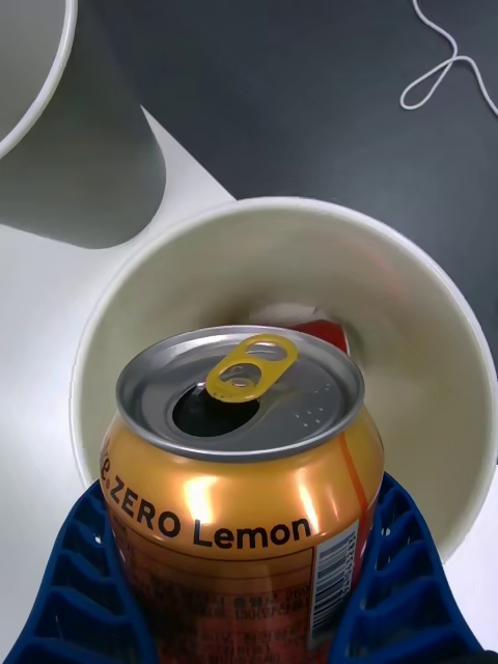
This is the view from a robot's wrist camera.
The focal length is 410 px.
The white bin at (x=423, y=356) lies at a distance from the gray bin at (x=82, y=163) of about 27.0 centimeters.
